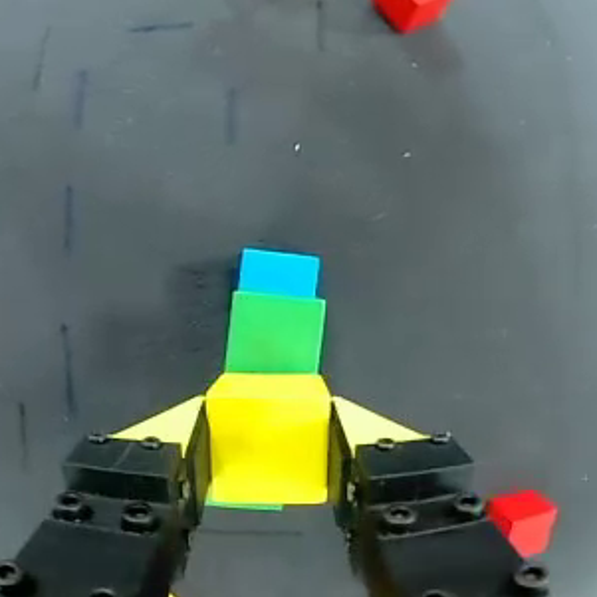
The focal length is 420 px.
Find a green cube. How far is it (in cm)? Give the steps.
Location: (276, 330)
Edge pixels: (230, 331), (321, 339)
Apparent size = sqrt((321 - 230)**2 + (339 - 331)**2) = 91 px
Physical size ~ 2.9 cm
Depth = focal length * physical size / apparent size = 420 * 2.9 / 91 = 13.4 cm
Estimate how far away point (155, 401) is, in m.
0.186
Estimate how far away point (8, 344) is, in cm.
18.9
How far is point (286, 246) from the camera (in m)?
0.192
